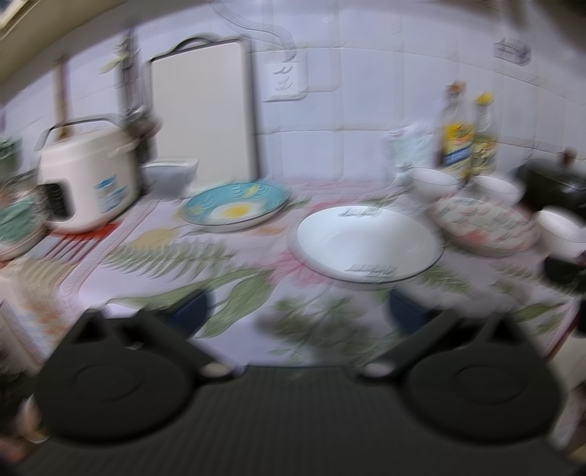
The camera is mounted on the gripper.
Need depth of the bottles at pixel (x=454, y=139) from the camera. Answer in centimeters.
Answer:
52.3 cm
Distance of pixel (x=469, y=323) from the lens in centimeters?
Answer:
7.9 cm
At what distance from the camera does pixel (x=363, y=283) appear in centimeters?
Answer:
29.3 cm
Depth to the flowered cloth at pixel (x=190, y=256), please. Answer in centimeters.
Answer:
38.2 cm
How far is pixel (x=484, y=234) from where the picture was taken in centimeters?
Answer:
36.7 cm
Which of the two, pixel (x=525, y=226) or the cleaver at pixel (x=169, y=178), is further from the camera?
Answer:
the cleaver at pixel (x=169, y=178)
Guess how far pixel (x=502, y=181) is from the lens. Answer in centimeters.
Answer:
47.9 cm
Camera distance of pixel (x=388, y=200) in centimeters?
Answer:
52.1 cm
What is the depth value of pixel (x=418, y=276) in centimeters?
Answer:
30.8 cm
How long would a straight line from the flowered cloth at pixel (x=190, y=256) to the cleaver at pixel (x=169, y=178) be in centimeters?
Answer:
31.1 cm
